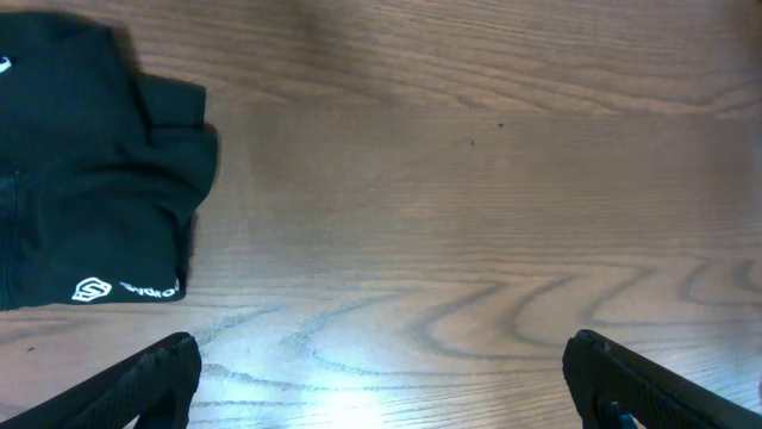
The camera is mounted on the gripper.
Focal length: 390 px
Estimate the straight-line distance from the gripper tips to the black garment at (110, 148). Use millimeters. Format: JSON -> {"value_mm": 277}
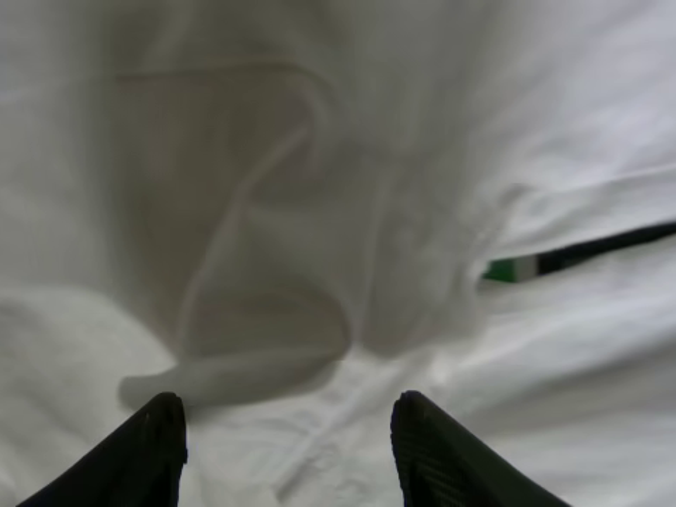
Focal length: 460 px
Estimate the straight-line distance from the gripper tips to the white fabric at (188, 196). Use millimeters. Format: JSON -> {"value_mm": 66}
